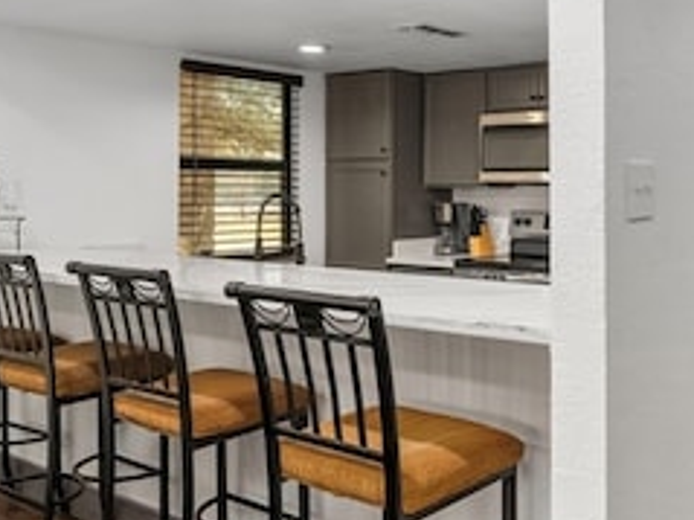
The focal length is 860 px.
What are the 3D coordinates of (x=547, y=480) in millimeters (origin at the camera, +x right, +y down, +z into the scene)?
(506, 546, 2105)

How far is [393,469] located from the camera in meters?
1.76

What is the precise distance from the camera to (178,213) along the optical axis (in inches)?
197

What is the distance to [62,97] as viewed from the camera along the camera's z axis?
4.49 metres

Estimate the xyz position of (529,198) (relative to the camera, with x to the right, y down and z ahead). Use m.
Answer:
(1.22, -0.40, 5.49)

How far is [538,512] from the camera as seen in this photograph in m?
2.14

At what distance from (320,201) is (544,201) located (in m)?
1.49

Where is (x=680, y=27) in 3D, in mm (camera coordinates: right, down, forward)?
(726, -506, 1732)

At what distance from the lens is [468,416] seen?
7.38ft

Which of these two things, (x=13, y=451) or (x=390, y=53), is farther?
(x=390, y=53)

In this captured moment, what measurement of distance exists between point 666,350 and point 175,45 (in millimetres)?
3645

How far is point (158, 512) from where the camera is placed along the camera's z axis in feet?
11.2

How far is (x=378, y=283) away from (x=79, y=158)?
2.43m

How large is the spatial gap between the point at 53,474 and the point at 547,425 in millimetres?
1638

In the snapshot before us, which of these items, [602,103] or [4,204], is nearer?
[602,103]

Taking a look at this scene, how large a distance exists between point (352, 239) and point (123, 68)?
175cm

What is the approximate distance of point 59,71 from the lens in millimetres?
4473

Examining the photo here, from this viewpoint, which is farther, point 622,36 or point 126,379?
point 126,379

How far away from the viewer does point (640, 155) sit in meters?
1.61

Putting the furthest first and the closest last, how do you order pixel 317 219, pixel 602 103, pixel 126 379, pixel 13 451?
1. pixel 317 219
2. pixel 13 451
3. pixel 126 379
4. pixel 602 103

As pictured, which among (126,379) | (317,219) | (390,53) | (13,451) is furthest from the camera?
(317,219)

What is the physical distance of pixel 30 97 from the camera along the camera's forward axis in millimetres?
4383

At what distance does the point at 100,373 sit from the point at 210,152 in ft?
8.46
